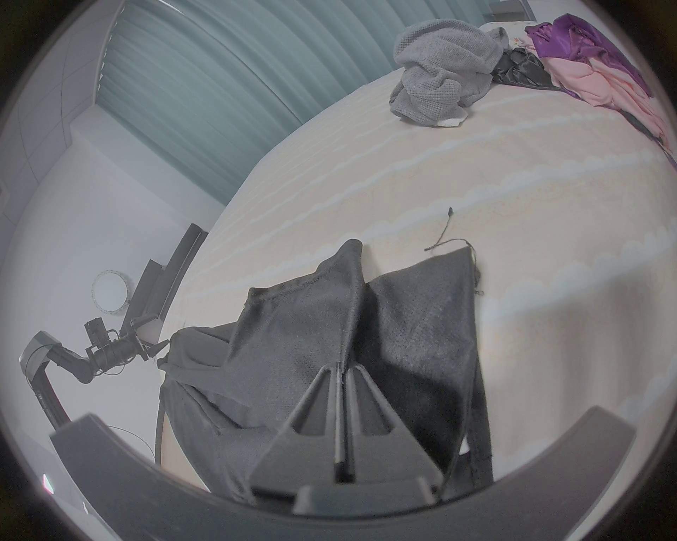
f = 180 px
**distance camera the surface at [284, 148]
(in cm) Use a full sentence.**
The depth at the surface at [284, 148] is 73.2 cm.

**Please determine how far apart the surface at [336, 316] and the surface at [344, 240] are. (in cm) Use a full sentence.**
The segment joining the surface at [336, 316] and the surface at [344, 240] has a length of 7.4 cm.

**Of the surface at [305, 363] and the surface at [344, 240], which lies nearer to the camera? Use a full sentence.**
In this photo, of the surface at [305, 363] and the surface at [344, 240], the one closer to the camera is the surface at [305, 363].

